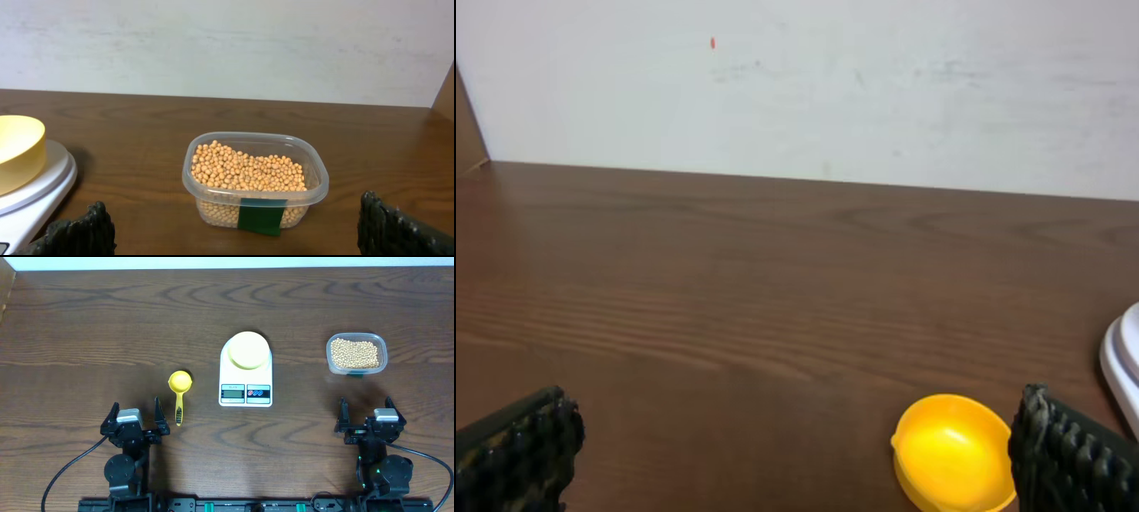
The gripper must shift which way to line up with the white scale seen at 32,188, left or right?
Left, that's it.
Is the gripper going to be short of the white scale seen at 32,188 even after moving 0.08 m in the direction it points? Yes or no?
Yes.
